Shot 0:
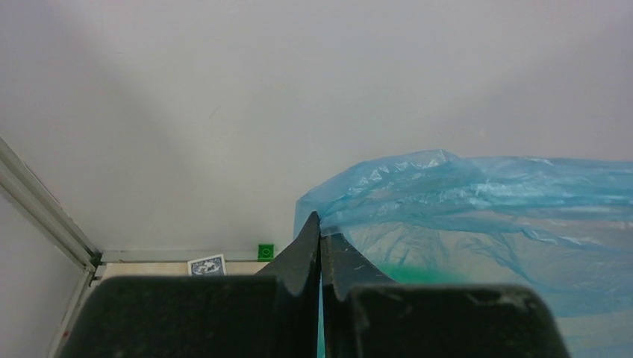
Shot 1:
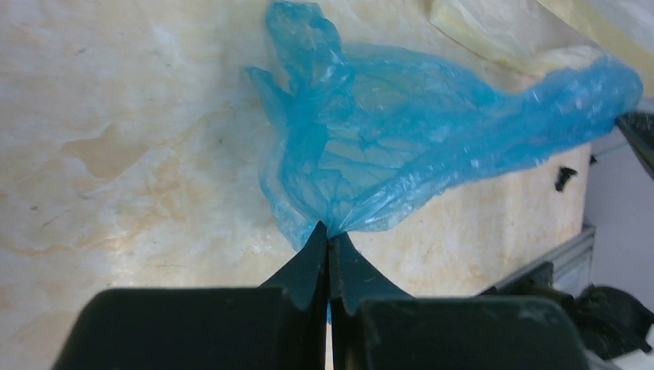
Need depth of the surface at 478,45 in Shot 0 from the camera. 35.9 cm
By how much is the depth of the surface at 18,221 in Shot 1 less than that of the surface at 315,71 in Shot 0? 18.7 cm
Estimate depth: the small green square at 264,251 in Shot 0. 63.9 cm
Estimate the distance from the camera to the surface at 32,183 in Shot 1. 18.5 cm
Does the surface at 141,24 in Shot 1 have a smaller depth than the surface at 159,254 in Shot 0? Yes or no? Yes
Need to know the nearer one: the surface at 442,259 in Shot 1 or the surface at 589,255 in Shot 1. The surface at 442,259 in Shot 1
